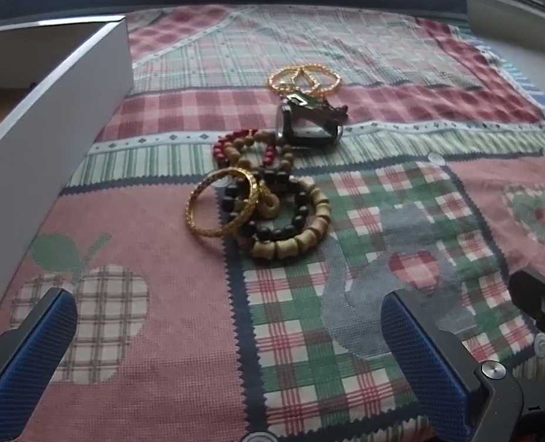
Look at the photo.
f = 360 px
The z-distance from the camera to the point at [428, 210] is 33.2 centimetres.
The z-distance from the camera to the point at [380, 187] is 34.6 centimetres.
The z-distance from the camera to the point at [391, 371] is 22.2 centimetres.
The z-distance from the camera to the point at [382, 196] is 33.9 centimetres.
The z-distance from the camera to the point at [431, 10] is 73.6 centimetres.
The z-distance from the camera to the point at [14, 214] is 22.8 centimetres.
